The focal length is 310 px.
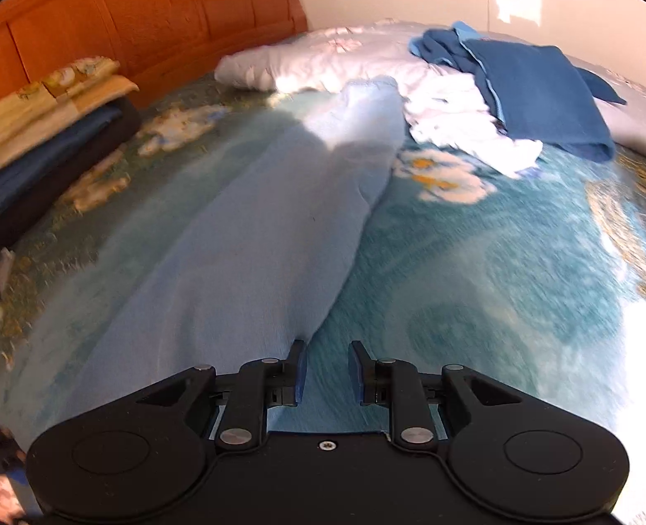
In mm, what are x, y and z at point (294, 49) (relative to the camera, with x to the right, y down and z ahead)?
(-64, -472, 564)

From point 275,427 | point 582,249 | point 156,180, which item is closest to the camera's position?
point 275,427

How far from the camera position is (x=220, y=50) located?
0.906 m

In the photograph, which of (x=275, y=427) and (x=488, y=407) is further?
(x=275, y=427)

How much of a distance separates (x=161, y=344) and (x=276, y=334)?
0.264ft

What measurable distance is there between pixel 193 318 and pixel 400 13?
1752 millimetres

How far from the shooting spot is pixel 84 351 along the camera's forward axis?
0.193m

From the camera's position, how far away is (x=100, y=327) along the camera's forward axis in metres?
0.209

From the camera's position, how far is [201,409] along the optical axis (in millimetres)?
70

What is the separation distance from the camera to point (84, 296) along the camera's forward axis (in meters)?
0.240

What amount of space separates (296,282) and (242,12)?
50.46 inches

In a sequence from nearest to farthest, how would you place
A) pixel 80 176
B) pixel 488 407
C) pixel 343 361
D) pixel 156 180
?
pixel 488 407 → pixel 343 361 → pixel 156 180 → pixel 80 176

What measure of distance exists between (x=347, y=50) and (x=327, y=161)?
0.437 metres

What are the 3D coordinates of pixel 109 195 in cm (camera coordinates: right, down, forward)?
(-33.4, -10.7, 39.1)

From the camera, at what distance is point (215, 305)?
7.42 inches

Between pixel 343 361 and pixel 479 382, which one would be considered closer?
pixel 479 382

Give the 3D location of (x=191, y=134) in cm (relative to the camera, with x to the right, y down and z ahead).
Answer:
(-23.4, -22.8, 48.3)

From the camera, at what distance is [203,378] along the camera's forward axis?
7.9 centimetres

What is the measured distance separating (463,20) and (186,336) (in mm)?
1774

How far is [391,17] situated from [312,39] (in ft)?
3.067

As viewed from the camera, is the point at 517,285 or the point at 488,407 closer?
the point at 488,407

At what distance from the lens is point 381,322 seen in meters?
0.182

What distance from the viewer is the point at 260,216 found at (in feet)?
0.850
